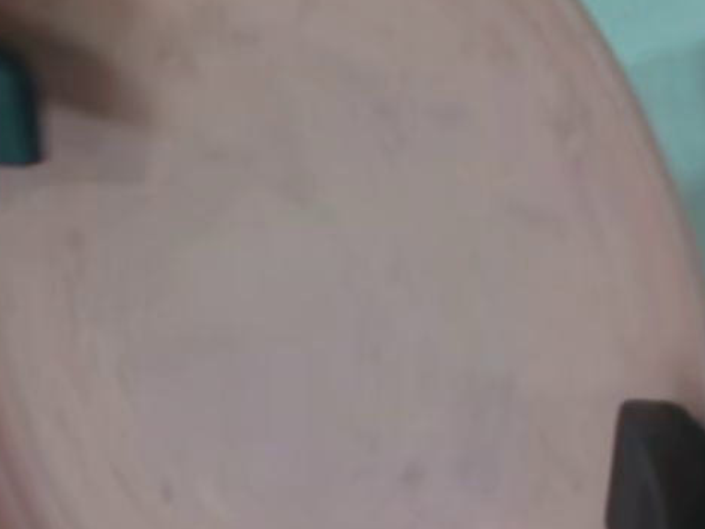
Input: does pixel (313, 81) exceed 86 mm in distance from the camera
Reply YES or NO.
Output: YES
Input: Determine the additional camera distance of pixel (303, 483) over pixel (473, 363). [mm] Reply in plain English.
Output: About 27 mm further away.
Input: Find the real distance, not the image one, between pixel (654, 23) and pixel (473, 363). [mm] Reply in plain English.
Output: About 184 mm.
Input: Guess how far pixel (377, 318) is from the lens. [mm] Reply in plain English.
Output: The depth is 173 mm.
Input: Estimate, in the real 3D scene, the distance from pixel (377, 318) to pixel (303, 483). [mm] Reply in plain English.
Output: It's about 41 mm.
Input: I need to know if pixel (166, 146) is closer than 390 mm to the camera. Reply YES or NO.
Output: YES
